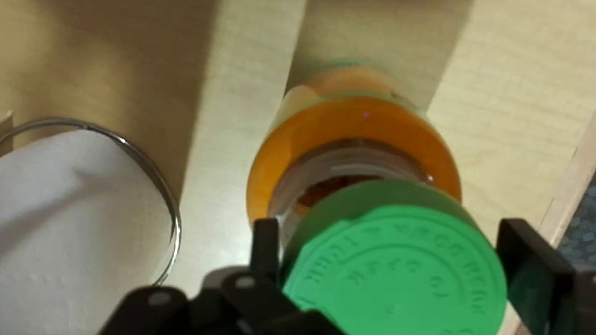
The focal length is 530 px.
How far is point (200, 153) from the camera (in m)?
0.365
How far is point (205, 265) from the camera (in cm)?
39.8
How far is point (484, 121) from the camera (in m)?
0.343
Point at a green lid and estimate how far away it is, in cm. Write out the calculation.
Position in the image: (392, 265)
Endpoints: (312, 210), (495, 333)
Size in the image = sqrt((495 - 312)^2 + (333 - 210)^2) = 220 px
Physical size ≈ 6.6 cm
Depth = focal length * physical size / size in the image = 530 * 6.6 / 220 = 15.9 cm
